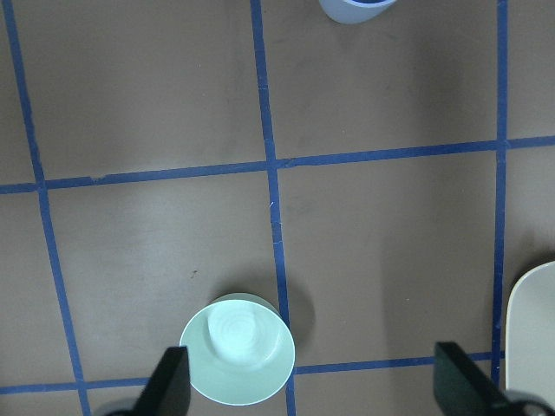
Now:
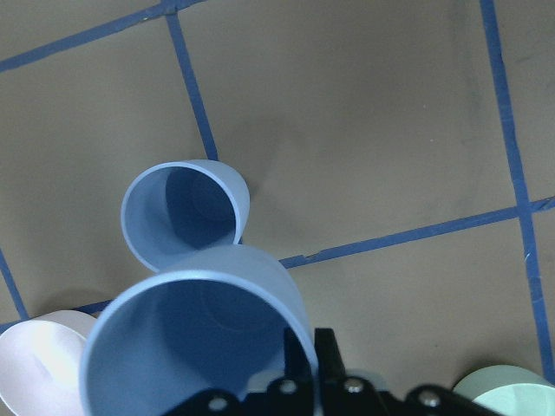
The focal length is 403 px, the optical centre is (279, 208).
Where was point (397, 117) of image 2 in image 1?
[177, 70]
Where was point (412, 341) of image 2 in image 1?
[176, 264]
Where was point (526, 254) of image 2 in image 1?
[271, 202]
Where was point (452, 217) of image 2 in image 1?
[215, 162]
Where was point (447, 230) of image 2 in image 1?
[210, 172]
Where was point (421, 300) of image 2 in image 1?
[185, 229]
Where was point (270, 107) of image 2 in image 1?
[73, 42]
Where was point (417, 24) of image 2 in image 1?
out of view
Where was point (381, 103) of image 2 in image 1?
[166, 56]
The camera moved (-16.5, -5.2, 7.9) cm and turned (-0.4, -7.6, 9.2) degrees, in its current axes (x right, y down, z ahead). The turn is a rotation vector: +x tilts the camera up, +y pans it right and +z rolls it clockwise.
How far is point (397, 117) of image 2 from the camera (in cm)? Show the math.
Same point in image 1: (177, 70)
Lens distortion: small
Corrected for the turn = (177, 70) rotated by (0.4, 7.6, -9.2) degrees = (212, 84)
Disparity in x = 212 − 397 = -185 px
Pixels from centre = 212 − 279 = -67 px
Depth = (focal length × move right − pixels from centre × move ahead) ÷ disparity = (403 × (-16.5) − (-67) × 7.9) ÷ (-185) = (-6649.5 − (-529.3)) ÷ (-185) = -6120.2 ÷ (-185) = 33.1 cm
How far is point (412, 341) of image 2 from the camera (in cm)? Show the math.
Same point in image 1: (176, 264)
Lens distortion: small
Corrected for the turn = (176, 264) rotated by (0.4, 7.6, -9.2) degrees = (241, 271)
Disparity in x = 241 − 412 = -171 px
Pixels from centre = 241 − 279 = -38 px
Depth = (focal length × move right − pixels from centre × move ahead) ÷ disparity = (403 × (-16.5) − (-38) × 7.9) ÷ (-171) = (-6649.5 − (-300.2)) ÷ (-171) = -6349.3 ÷ (-171) = 37.1 cm
